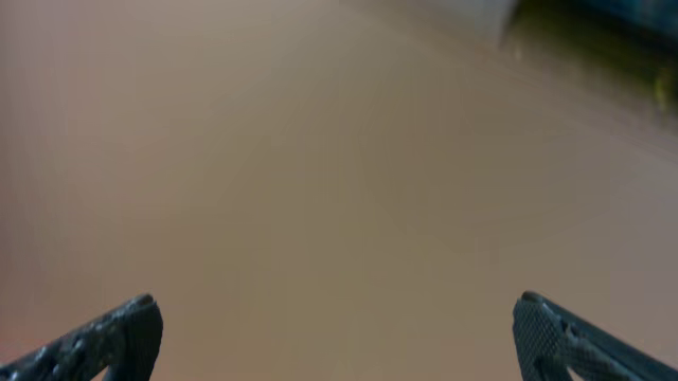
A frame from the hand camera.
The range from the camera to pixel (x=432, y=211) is 0.50 meters.
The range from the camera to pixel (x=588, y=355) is 0.07 meters.
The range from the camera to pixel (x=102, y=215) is 0.55 meters.
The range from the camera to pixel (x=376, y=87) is 0.46 meters.
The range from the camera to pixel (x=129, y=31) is 0.48 meters.
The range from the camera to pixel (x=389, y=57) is 0.45 meters.
